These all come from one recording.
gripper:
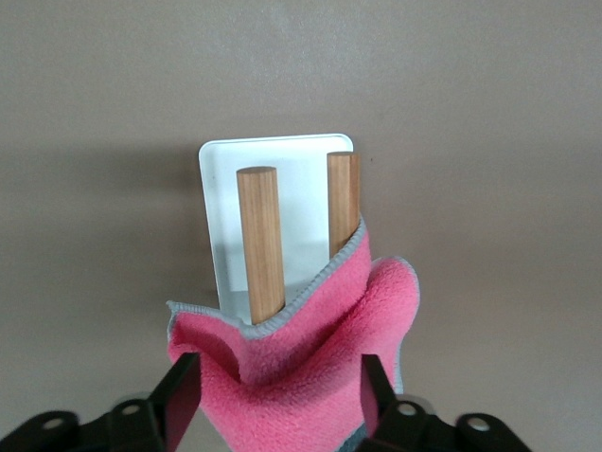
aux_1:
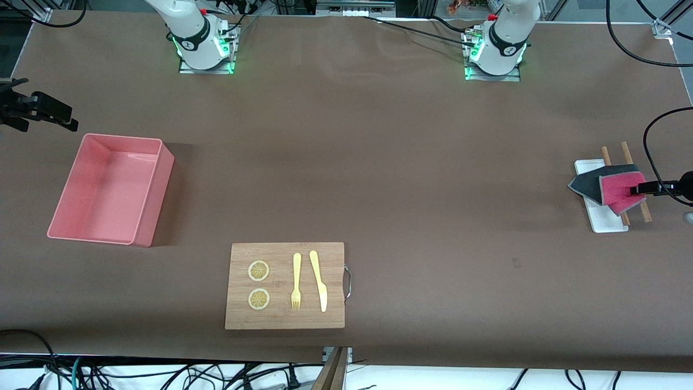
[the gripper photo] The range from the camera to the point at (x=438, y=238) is 0.297 m.
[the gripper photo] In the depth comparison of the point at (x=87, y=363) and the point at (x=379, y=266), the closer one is the point at (x=379, y=266).
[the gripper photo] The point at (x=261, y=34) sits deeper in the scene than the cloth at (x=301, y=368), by 0.078 m.
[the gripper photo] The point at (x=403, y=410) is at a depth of 0.109 m.
